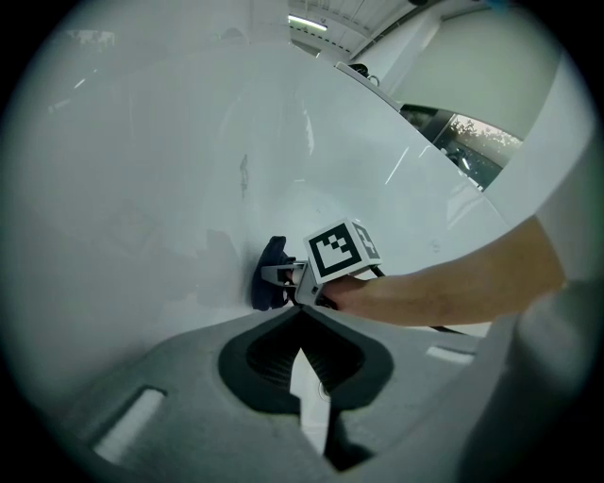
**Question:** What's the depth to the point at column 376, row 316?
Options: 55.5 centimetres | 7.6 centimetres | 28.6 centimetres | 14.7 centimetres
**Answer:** 14.7 centimetres

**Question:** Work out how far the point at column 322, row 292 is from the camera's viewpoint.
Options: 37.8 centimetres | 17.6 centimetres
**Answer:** 17.6 centimetres

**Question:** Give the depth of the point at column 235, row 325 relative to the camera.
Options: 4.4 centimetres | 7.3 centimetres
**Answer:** 7.3 centimetres

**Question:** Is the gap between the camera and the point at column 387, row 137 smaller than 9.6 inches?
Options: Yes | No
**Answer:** No

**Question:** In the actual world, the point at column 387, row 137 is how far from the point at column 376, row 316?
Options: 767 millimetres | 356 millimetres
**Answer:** 767 millimetres

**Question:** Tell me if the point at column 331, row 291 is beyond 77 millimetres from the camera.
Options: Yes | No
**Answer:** Yes

